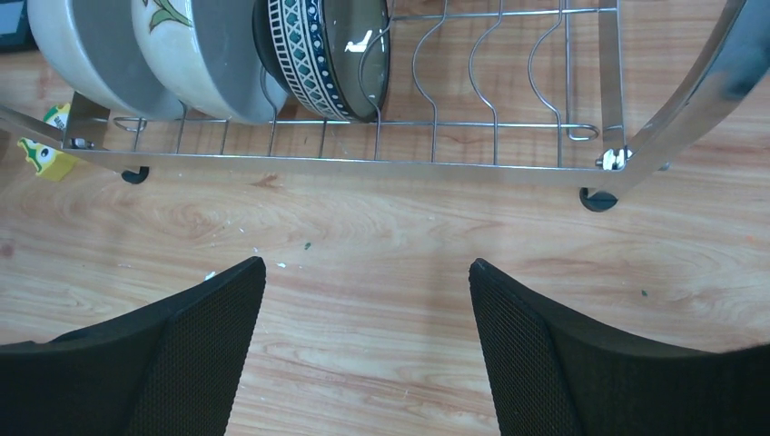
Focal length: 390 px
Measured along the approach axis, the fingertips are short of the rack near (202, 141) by 18.9 cm.
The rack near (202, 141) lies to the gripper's left.
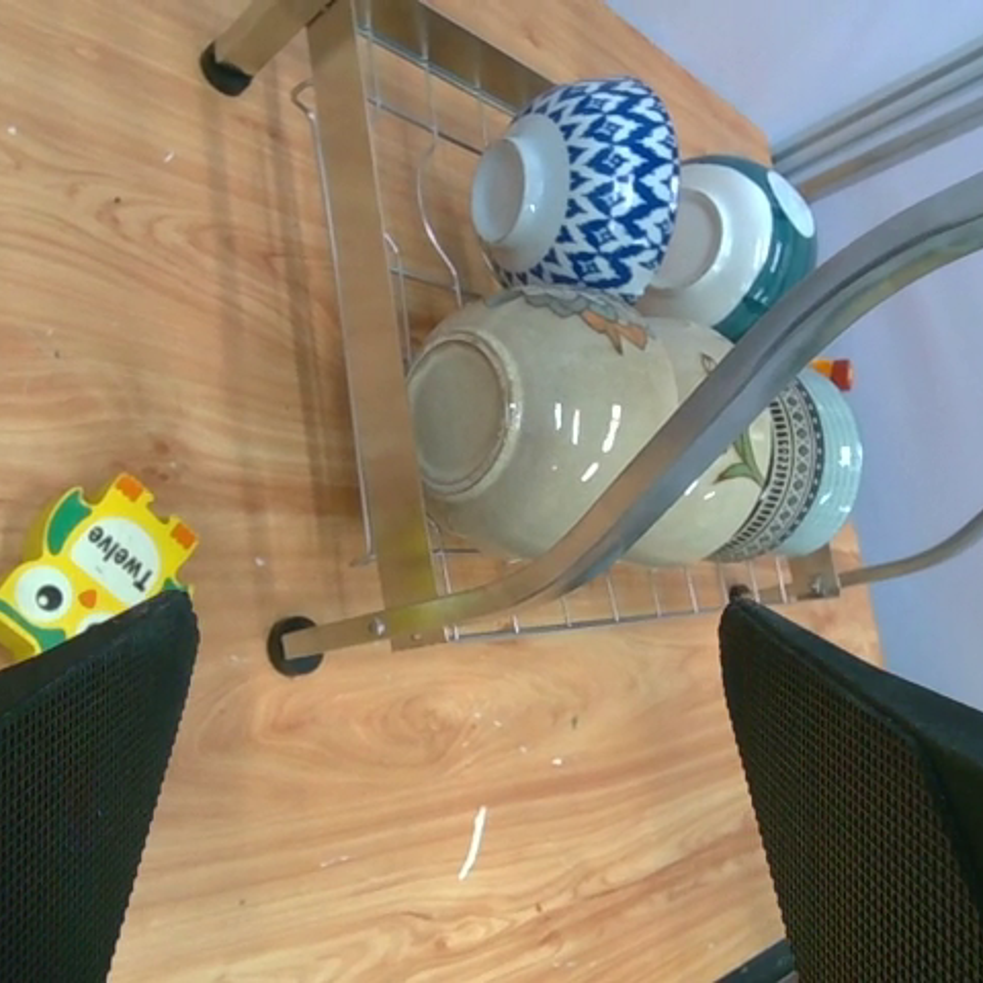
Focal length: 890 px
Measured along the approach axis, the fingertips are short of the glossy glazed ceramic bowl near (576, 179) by 26.5 cm.
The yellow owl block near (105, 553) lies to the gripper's left.
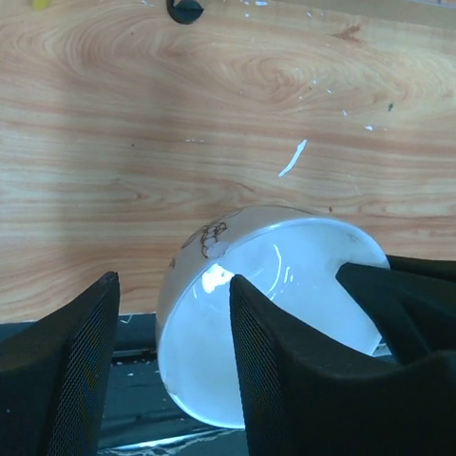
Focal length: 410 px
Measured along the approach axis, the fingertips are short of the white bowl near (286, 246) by 5.4 cm.
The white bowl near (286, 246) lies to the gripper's right.
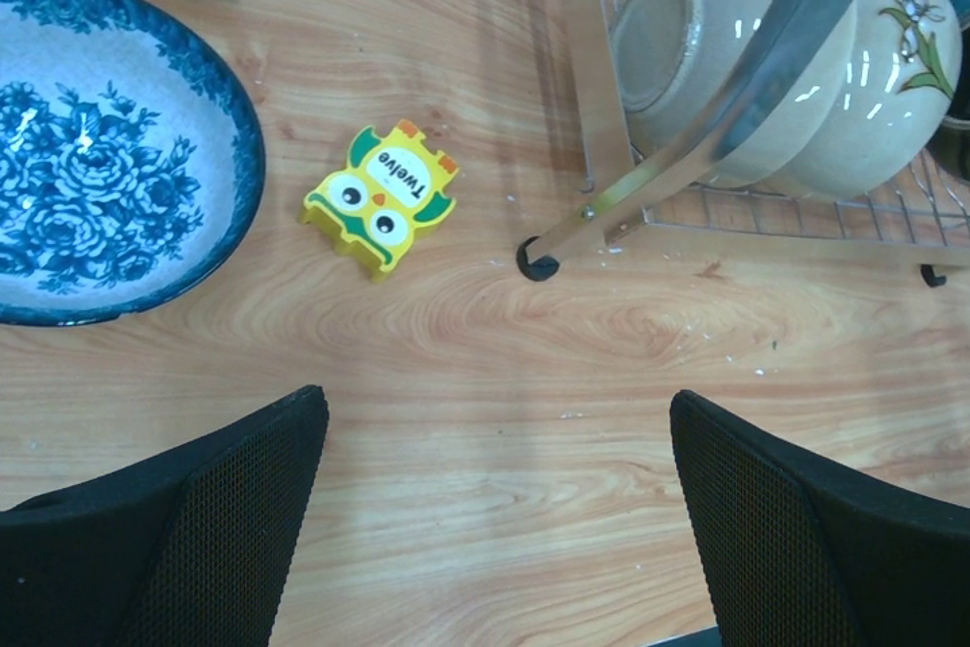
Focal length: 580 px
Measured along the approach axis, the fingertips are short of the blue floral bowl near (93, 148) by 11.0 cm.
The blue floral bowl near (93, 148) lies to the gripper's left.
